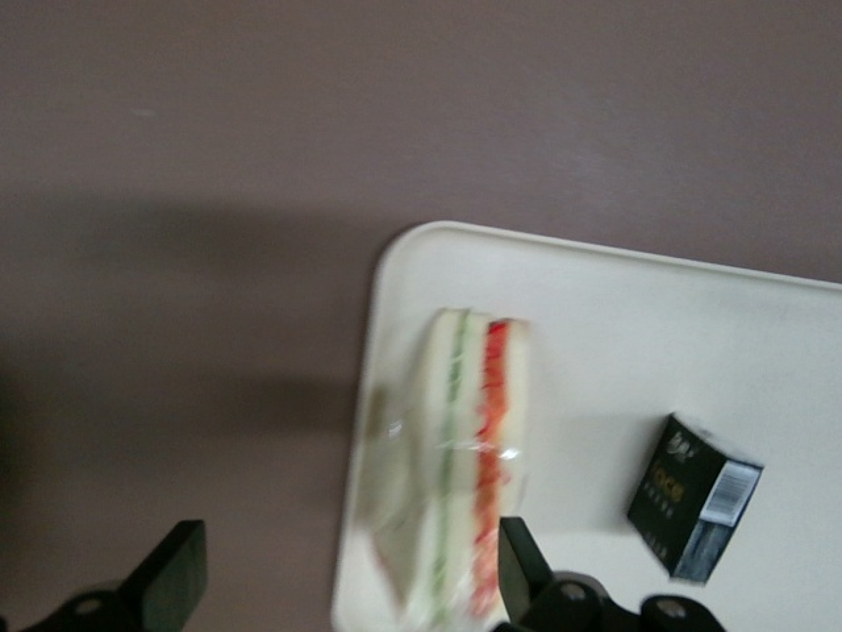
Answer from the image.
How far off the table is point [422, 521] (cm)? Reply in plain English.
Relative to the table, the height of point [422, 521] is 7.7 cm.
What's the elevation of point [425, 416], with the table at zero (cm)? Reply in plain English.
Relative to the table, the height of point [425, 416] is 4.0 cm.
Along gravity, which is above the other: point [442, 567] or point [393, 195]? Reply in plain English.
The one that's higher is point [442, 567].
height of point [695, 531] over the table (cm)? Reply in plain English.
Point [695, 531] is 4.9 cm above the table.
